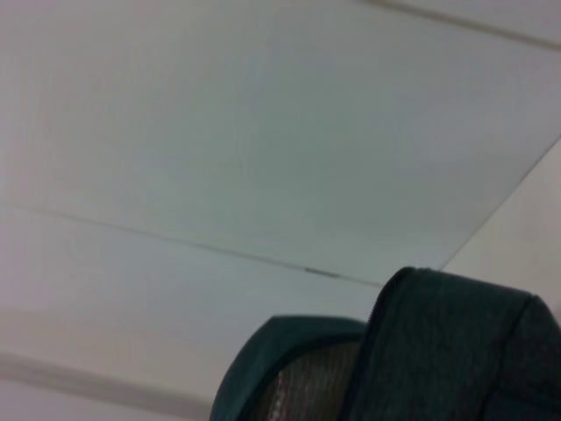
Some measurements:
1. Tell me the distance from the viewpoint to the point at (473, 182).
I'd estimate 475 millimetres.
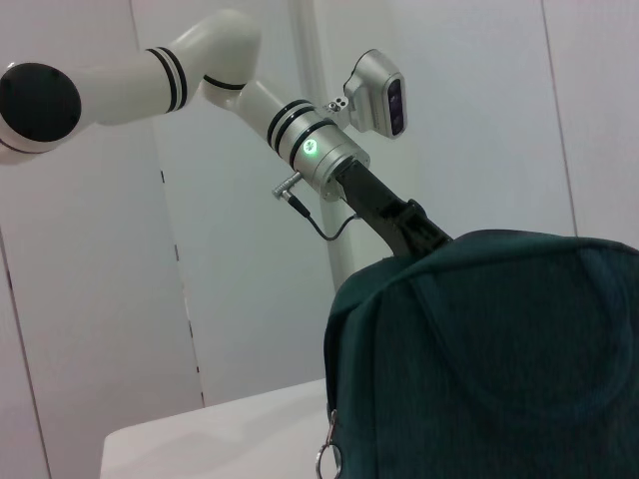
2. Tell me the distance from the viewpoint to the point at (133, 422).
I'd estimate 1319 millimetres.
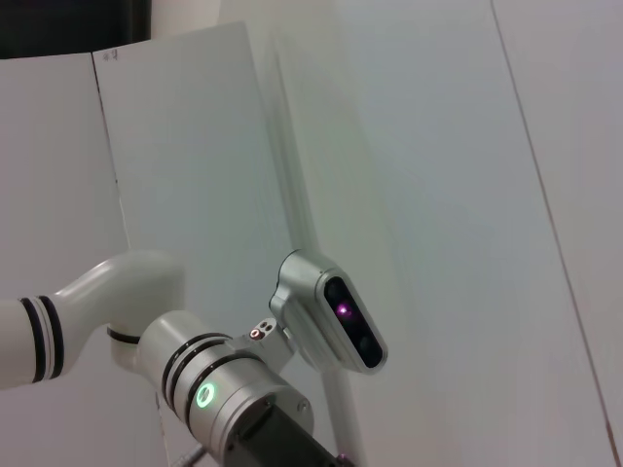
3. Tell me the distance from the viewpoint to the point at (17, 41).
I'd estimate 3682 millimetres.
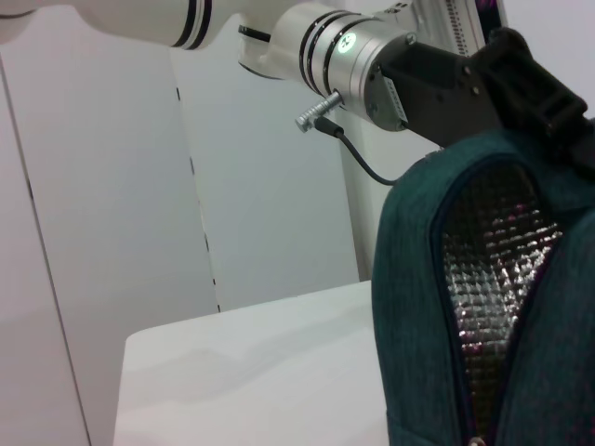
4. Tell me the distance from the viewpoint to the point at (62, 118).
I'd estimate 1180 millimetres.
